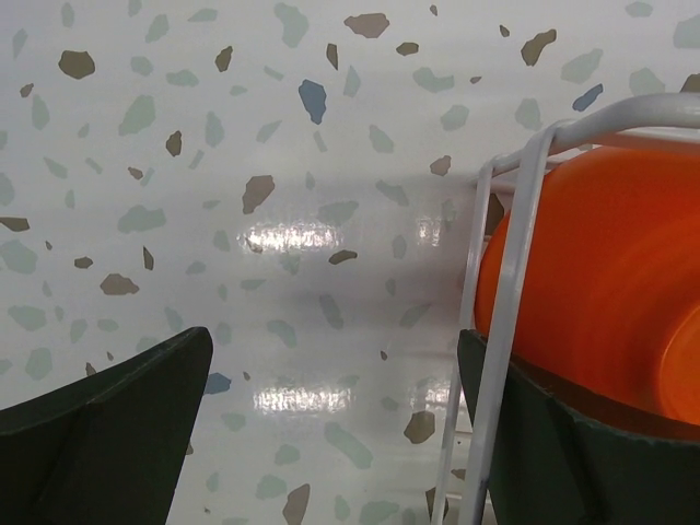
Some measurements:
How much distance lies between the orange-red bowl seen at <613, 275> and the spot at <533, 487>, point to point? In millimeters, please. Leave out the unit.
55
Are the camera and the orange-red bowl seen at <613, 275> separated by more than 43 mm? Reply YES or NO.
YES
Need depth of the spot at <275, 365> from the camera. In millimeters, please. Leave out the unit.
220
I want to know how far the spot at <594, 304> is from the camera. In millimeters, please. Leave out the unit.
108
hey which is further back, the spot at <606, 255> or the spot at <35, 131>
spot at <35, 131>
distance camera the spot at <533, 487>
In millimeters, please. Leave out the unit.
86
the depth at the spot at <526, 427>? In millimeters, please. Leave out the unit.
90
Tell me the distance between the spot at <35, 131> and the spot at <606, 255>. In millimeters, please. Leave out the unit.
265
